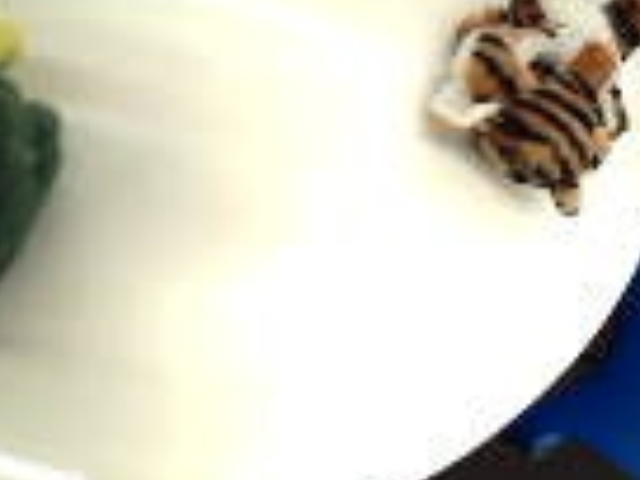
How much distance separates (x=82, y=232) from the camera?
0.503 feet

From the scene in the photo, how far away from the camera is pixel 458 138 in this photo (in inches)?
8.07

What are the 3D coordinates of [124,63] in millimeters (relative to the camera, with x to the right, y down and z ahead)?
(-99, -94, 165)

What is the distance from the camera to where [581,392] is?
1.421 ft

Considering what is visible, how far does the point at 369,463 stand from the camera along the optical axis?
0.174m

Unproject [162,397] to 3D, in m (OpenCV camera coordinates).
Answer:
(-0.078, 0.071, 0.153)

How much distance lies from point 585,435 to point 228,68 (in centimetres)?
60.5

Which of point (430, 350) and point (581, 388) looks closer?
point (430, 350)

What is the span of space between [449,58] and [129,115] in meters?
0.182

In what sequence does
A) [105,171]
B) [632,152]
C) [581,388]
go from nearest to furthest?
[105,171], [632,152], [581,388]

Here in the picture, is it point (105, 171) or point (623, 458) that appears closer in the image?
point (105, 171)

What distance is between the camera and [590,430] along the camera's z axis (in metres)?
0.377

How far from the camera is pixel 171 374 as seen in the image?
15.5 centimetres

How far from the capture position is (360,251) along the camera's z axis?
184mm

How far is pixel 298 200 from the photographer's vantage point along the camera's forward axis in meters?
0.179

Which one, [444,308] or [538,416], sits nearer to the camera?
[444,308]

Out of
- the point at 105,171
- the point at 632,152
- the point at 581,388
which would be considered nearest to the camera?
the point at 105,171

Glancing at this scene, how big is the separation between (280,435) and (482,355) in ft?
0.431

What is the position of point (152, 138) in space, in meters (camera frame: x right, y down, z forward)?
(-0.079, -0.051, 0.165)

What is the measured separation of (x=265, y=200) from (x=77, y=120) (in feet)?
0.341

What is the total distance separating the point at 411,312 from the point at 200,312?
0.110 m

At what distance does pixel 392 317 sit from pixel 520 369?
10.6cm

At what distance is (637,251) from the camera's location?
0.251 meters
